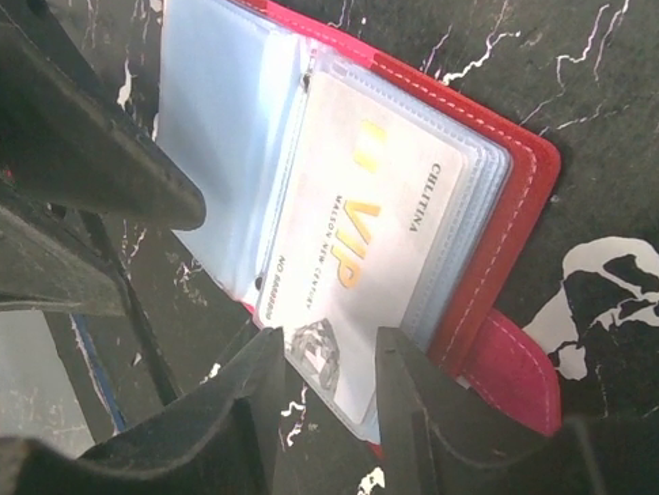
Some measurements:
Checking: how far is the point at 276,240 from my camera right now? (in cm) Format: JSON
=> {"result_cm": 18.4}
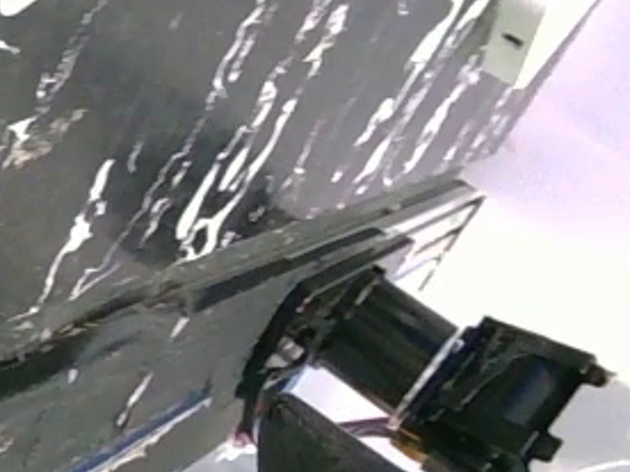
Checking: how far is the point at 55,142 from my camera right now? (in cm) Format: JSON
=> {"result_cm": 19.9}
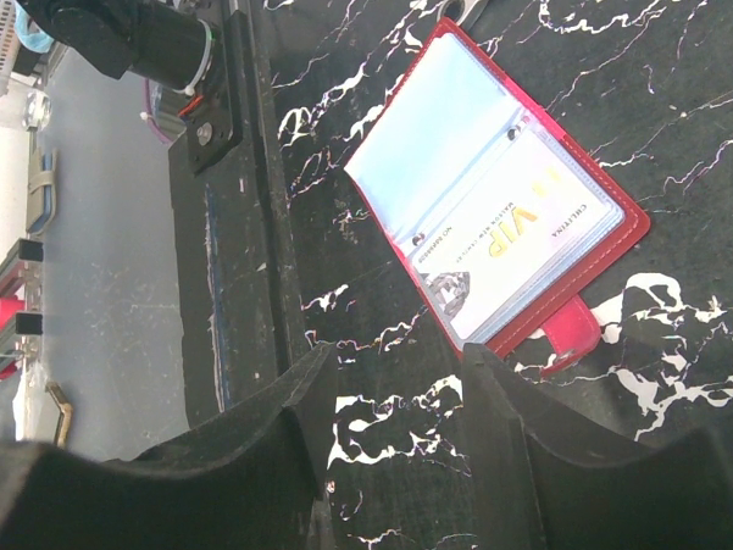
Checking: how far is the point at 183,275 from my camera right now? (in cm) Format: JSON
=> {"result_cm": 46.6}
